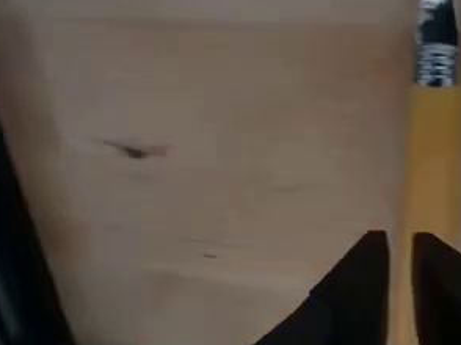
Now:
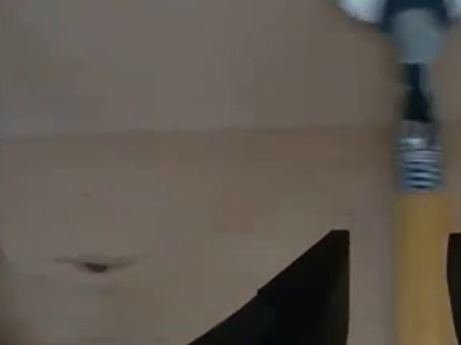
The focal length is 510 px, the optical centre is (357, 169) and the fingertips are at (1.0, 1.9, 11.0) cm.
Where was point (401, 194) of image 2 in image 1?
[416, 88]
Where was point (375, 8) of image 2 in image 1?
out of view
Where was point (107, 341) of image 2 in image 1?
[141, 228]
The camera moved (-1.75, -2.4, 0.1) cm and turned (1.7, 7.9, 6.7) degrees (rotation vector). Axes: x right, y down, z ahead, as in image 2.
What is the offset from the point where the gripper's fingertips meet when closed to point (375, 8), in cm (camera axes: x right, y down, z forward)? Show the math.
In image 1: out of view, so can't triangulate
Estimated depth ≈ 12.2 cm
Right of the camera = (x − centre x) × depth / focal length = (375 − 357) × 12.2 / 510 = 0.4 cm
Down from the camera = (y − centre y) × depth / focal length = (8 − 169) × 12.2 / 510 = -3.9 cm
Offset = (right, down, depth) − fingertips = (0.4, -3.9, 12.2) − (1.0, 1.9, 11.0) = (-0.6, -5.8, 1.2) cm
Between the fingers? no
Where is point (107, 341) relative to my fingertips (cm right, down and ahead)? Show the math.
In image 1: (141, 228)
Lens distortion: small
With the camera's turn undone = (141, 228) rotated by (-1.7, -7.9, -6.7) degrees = (61, 279)
Shift in y = 279 − 341 = -62 px
Pixels from centre = 279 − 169 = 110 px
Depth = (focal length × move down − pixels from centre × move ahead) / shift = (510 × (-2.4) − 110 × 0.1) / (-62) = (-1224 − 11) / (-62) = -1235 / (-62) = 19.9 cm
Right of the camera ≈ -9.8 cm
Down from the camera ≈ 6.8 cm
Offset = (right, down, depth) − fingertips = (-9.8, 6.8, 19.9) − (1.0, 1.9, 11.0) = (-10.8, 4.9, 8.9) cm
Between the fingers? no
